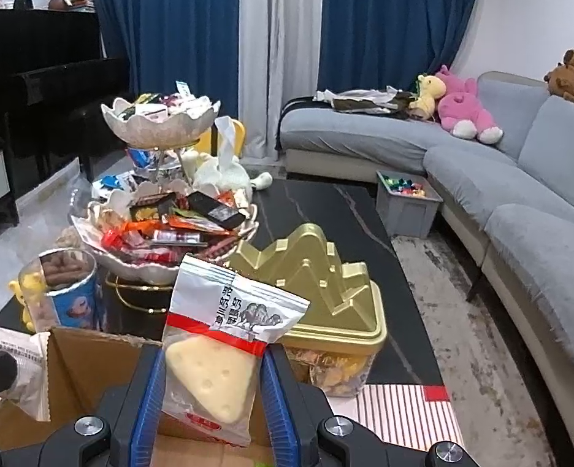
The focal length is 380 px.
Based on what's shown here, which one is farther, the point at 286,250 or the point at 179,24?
the point at 179,24

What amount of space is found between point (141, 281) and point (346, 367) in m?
0.287

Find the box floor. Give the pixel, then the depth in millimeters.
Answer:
[209, 464], 321 millimeters

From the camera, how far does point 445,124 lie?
209.2cm

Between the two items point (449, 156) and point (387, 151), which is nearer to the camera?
point (449, 156)

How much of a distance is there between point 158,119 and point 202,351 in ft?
1.538

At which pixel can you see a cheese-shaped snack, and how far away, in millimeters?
(213, 356), 112 millimeters

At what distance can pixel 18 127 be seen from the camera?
4.944ft

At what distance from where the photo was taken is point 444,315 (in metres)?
1.233

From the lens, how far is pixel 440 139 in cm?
182.3

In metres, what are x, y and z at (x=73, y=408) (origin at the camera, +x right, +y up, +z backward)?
(-0.207, -0.176, -0.304)

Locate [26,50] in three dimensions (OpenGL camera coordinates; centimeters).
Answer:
(-134.8, 103.7, -151.3)

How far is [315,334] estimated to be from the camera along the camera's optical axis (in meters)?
0.386

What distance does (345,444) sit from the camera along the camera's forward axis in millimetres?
73

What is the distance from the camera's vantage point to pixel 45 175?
6.165ft

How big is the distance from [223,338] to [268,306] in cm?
1.7

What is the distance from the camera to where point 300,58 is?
2.404 meters

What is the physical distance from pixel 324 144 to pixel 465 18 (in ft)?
5.474

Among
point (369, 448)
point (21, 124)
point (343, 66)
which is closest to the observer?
point (369, 448)
